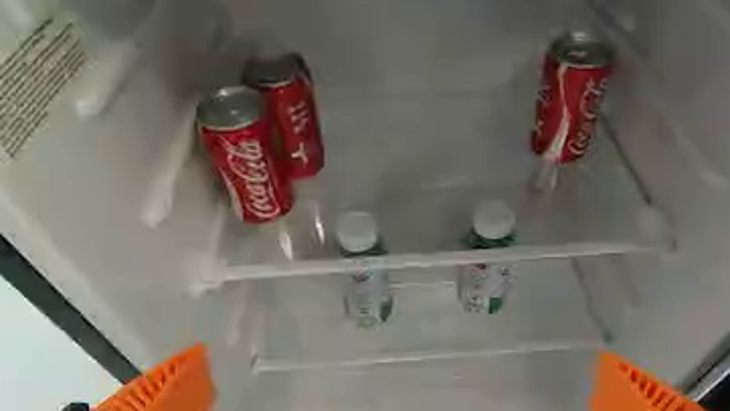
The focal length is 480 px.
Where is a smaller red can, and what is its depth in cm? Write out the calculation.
Pixel: (282, 79)
Edges: (269, 60), (321, 169)
Span in pixels = sqrt((321 - 269)^2 + (169 - 60)^2) = 121 px
Actual span ≈ 10.4 cm
Distance from the camera = focal length * actual span / span in pixels = 480 * 10.4 / 121 = 41.3 cm
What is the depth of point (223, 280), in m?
0.39
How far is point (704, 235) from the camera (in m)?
0.36
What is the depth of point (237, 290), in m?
0.49
